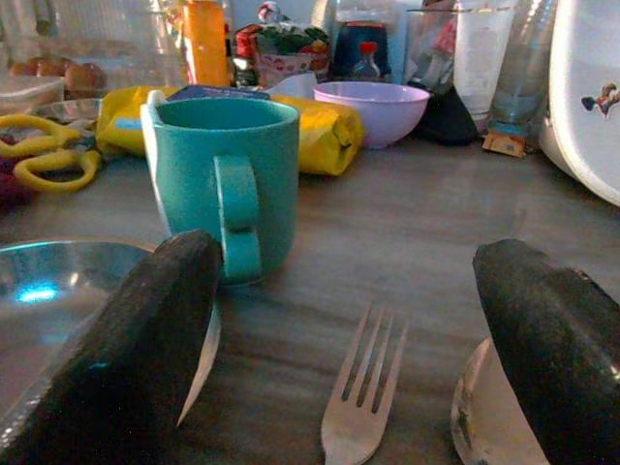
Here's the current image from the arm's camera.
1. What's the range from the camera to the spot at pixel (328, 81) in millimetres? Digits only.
563
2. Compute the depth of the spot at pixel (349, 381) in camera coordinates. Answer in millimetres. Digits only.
164
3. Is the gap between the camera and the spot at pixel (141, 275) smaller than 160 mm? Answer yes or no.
Yes.
